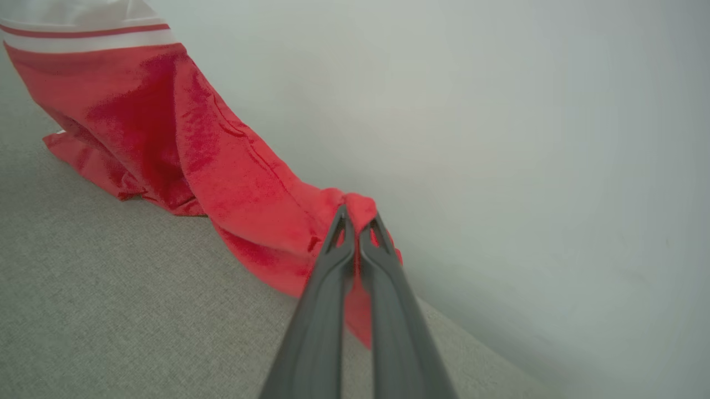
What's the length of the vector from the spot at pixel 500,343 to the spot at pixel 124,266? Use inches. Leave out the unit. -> 19.6
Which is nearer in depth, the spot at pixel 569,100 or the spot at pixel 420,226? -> spot at pixel 569,100
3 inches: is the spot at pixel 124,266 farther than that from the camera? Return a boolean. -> True
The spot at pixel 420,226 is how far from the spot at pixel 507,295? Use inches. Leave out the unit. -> 6.3
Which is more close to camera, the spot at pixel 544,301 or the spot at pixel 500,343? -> spot at pixel 544,301
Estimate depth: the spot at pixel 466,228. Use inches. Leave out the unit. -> 14.2
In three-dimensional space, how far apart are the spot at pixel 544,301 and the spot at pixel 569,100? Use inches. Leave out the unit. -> 10.5
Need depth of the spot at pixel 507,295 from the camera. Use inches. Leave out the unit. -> 15.1
